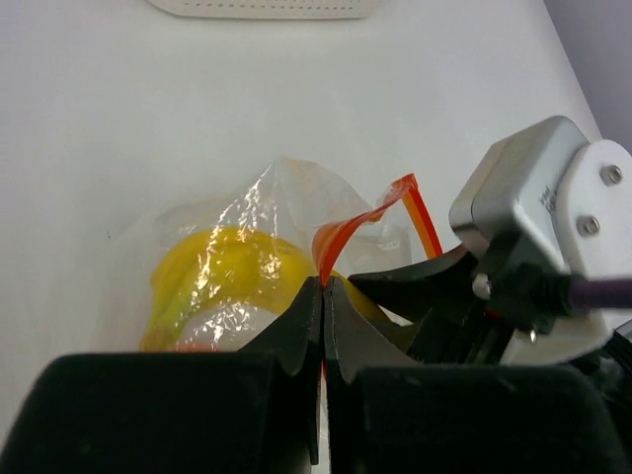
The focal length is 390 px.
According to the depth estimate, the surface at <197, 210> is 0.351 metres from the camera.
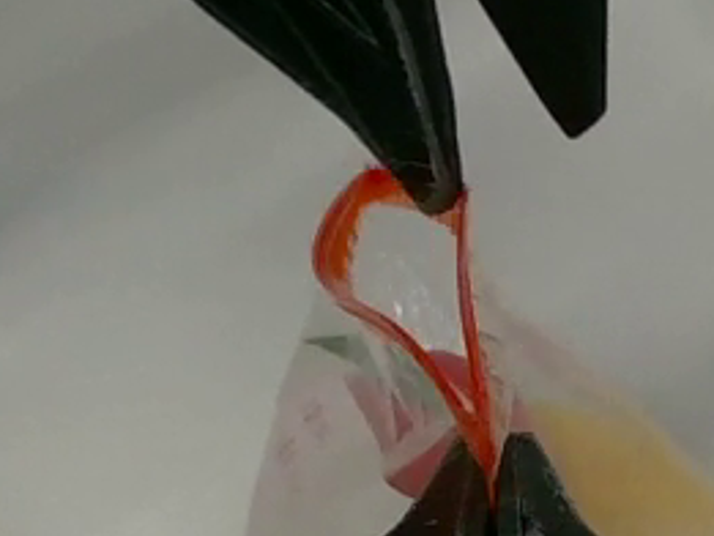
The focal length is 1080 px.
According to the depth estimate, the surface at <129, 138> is 0.580 metres from the camera.
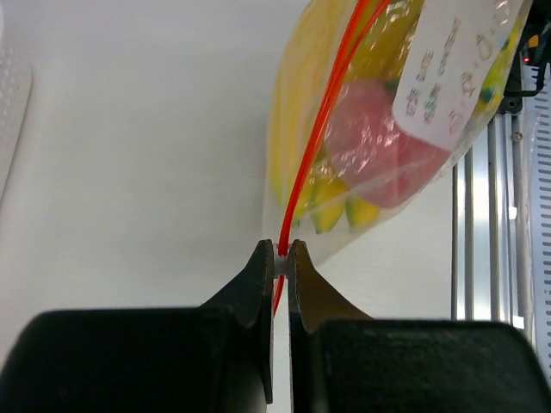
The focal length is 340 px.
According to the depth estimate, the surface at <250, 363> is 0.054 metres from the camera.
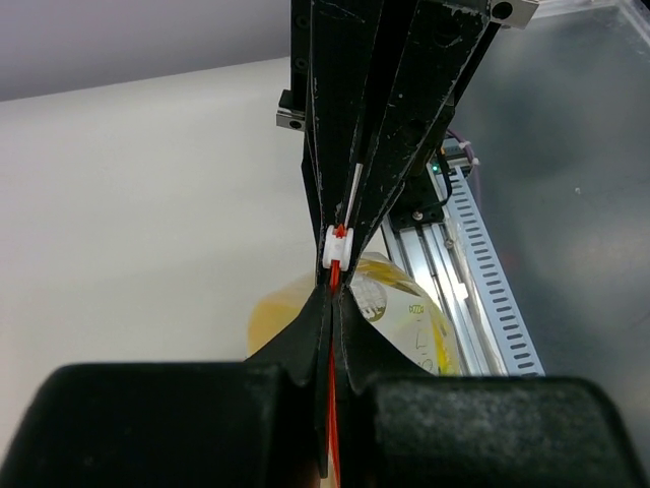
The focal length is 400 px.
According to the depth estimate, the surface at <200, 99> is 0.630 metres from the camera.
